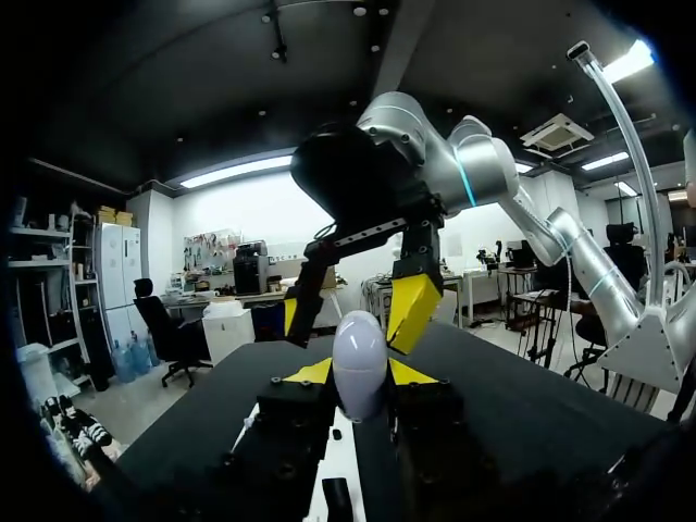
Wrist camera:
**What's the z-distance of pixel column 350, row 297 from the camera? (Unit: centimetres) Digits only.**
310.5

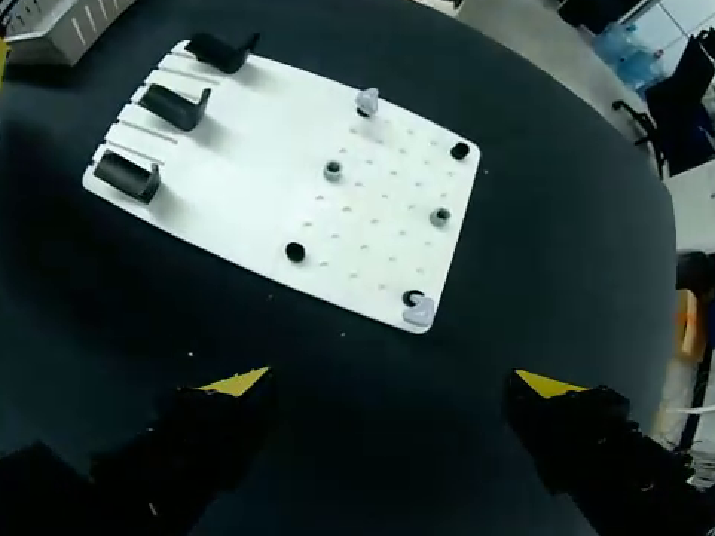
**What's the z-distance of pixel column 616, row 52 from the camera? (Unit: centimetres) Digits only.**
137.6

